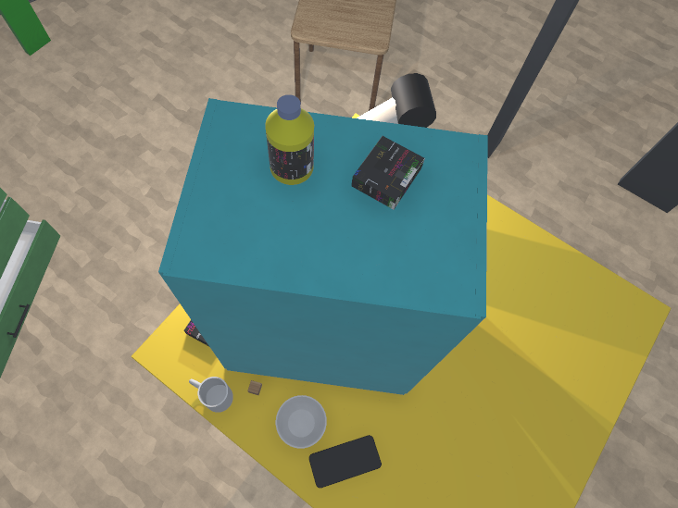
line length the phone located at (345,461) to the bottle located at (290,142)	31.7 inches
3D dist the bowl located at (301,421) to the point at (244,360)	8.6 inches
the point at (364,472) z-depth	46.9 inches
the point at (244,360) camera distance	45.1 inches
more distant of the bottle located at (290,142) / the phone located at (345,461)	The phone
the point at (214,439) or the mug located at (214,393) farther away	The point at (214,439)
